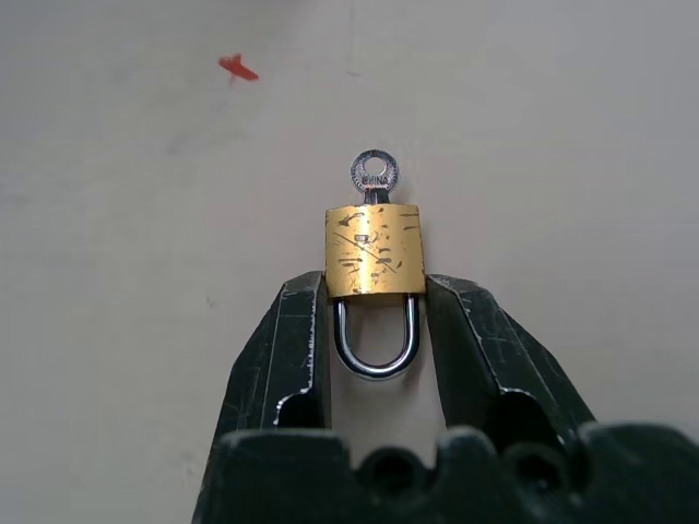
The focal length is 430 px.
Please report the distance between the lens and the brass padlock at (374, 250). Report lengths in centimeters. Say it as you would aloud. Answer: ten centimetres
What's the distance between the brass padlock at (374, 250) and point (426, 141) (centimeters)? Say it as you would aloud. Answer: four centimetres
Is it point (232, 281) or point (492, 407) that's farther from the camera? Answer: point (232, 281)
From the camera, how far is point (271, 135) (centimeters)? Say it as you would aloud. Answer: thirteen centimetres
